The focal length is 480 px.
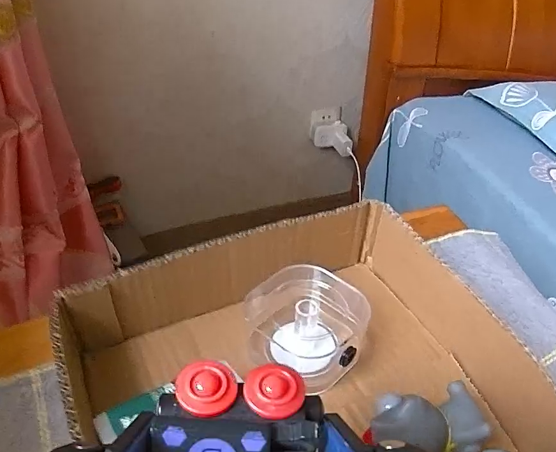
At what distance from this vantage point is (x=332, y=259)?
0.378 metres

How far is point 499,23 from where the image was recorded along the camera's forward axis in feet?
3.197

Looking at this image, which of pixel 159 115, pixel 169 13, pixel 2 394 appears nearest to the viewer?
pixel 2 394

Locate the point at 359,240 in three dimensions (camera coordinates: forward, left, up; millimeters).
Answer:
(380, -66, -11)

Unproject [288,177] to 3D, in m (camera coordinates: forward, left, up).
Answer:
(1.257, -0.028, 0.129)

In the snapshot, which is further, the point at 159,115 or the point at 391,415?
the point at 159,115

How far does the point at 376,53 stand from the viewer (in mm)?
989

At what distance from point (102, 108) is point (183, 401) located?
93.8 cm

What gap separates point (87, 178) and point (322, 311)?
859mm

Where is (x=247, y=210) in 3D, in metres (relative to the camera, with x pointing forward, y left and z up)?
(1.262, 0.080, 0.043)

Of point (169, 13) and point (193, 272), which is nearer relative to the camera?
point (193, 272)

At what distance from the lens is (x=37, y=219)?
65.5cm

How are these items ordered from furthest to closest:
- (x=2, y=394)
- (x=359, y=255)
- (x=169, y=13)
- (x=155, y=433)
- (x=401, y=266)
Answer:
(x=169, y=13), (x=359, y=255), (x=401, y=266), (x=2, y=394), (x=155, y=433)

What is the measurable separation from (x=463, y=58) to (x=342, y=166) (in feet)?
1.497

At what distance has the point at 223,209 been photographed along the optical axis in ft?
4.036

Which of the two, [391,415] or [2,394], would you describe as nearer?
[391,415]

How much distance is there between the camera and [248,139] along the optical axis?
3.743 feet

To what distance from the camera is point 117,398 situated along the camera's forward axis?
0.913 feet

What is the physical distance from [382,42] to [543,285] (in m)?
0.590

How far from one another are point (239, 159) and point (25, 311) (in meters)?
0.677

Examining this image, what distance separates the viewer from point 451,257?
42.7cm

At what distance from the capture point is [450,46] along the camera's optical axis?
0.958 m

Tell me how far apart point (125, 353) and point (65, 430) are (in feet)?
0.225
